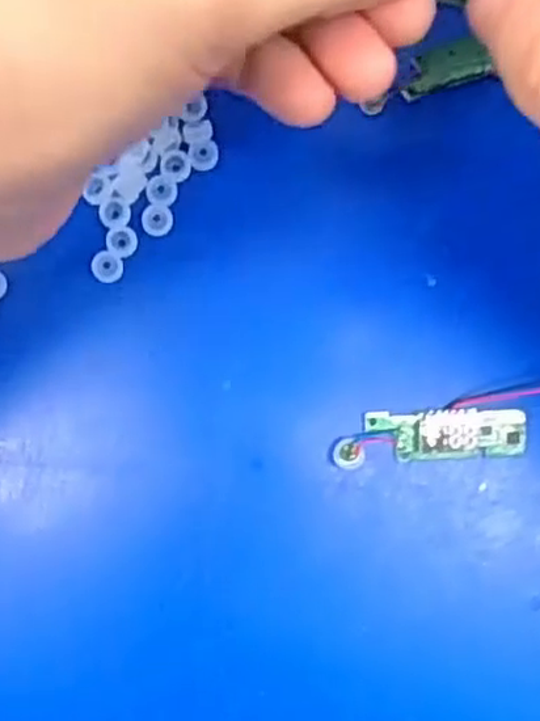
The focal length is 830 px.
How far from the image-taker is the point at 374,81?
0.16 meters

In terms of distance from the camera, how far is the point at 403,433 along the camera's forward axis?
0.715 ft

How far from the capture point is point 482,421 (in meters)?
0.22

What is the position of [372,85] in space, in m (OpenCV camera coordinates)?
(0.019, -0.051, 0.161)

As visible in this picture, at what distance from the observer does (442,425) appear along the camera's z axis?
218 mm

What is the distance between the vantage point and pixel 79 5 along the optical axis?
11.8 cm

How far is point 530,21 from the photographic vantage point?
0.15m

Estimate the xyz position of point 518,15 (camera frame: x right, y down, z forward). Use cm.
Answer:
(4.3, -5.9, 15.3)

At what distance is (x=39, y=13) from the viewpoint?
117mm

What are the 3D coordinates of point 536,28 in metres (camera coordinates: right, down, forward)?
(0.045, -0.056, 0.149)

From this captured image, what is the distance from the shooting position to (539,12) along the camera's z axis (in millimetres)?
150

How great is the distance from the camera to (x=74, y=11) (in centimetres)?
11.8

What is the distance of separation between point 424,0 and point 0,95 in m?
0.09
